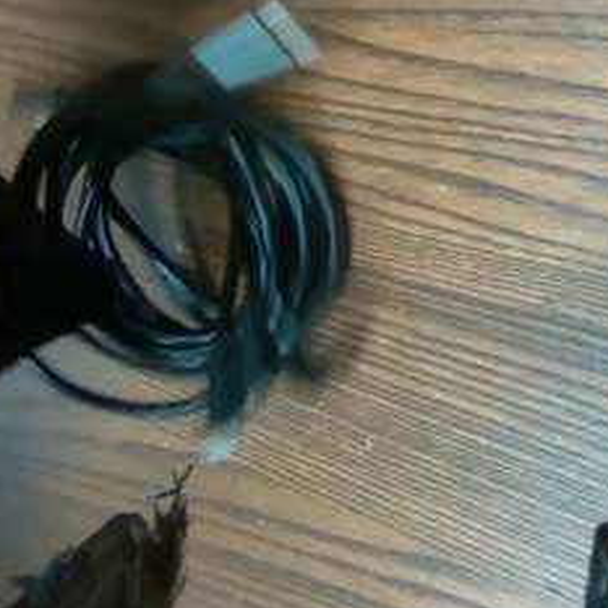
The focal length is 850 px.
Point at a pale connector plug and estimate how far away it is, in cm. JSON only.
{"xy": [254, 43], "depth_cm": 26.1}
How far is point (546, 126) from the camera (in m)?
0.217
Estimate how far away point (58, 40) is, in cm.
31.4
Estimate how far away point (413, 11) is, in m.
0.230
